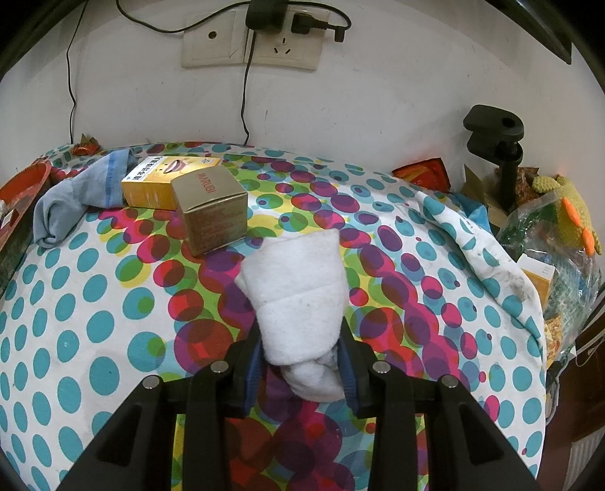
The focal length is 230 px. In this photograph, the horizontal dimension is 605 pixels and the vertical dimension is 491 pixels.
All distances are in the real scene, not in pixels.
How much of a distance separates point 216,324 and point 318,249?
74mm

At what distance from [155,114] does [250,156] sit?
0.555 feet

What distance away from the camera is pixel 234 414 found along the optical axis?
0.063 m

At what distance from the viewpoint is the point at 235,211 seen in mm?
144

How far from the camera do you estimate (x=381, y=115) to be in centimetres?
23.0

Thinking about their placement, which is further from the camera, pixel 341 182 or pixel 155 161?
pixel 341 182

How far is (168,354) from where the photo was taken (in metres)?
0.107

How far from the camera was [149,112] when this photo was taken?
0.232 metres

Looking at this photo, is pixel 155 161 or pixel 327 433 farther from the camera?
pixel 155 161

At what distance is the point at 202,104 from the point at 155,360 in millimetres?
292

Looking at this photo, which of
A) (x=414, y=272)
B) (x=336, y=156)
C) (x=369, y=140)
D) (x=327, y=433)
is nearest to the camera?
(x=327, y=433)

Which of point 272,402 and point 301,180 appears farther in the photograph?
point 301,180

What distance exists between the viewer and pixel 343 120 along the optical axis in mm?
244

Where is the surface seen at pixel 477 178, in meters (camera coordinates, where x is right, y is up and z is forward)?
(0.241, 0.111, 0.229)

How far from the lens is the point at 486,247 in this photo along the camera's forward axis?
0.170 metres

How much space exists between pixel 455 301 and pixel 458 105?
24.7cm

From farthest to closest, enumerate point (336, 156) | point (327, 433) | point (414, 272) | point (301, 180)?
point (336, 156), point (301, 180), point (414, 272), point (327, 433)

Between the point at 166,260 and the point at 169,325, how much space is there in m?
0.051

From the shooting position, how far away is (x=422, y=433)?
9.2cm

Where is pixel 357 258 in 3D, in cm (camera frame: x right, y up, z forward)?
(4.5, 0.2, 17.4)

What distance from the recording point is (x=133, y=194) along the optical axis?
0.165 m

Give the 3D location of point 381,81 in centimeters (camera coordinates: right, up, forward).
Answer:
(9.7, 20.9, 19.6)

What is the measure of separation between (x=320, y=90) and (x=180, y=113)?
0.188 metres
